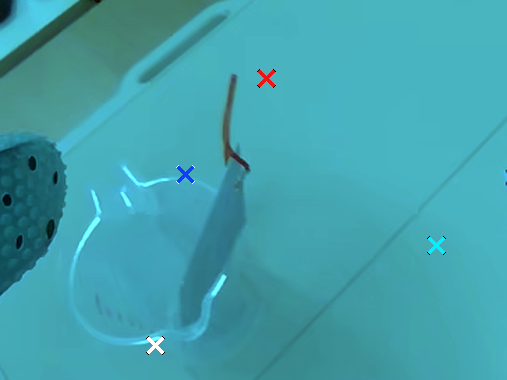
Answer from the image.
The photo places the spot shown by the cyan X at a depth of 33.0 cm.
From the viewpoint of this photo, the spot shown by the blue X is 42.3 cm away.
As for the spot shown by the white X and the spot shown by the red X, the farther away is the spot shown by the red X.
